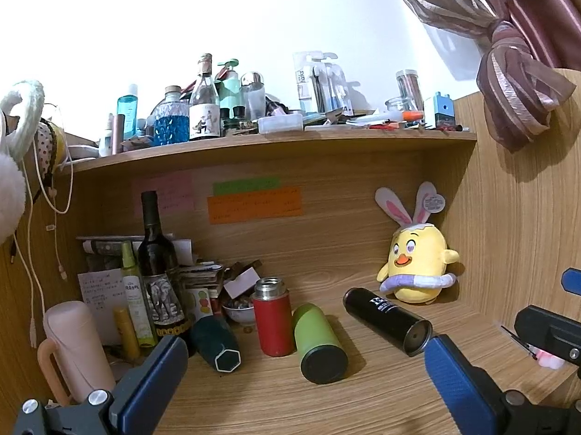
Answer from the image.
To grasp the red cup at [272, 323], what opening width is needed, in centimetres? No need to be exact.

6 centimetres.

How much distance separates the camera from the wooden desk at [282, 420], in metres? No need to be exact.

0.31 metres.

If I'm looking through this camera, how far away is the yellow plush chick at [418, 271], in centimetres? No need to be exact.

56 centimetres.

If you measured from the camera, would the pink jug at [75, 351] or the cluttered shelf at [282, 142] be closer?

The pink jug.

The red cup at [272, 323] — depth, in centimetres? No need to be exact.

45 centimetres.

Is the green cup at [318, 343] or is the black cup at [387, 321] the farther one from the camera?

The black cup.

